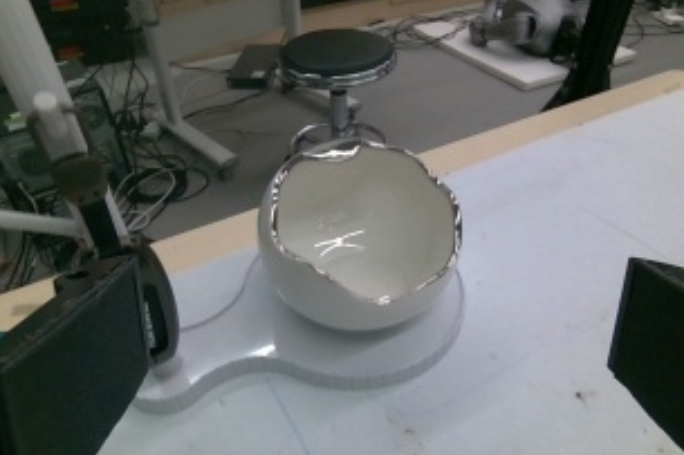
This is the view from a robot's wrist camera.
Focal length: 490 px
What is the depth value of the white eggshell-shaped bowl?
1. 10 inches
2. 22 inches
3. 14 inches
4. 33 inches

3

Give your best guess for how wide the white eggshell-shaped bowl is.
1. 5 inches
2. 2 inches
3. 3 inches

1

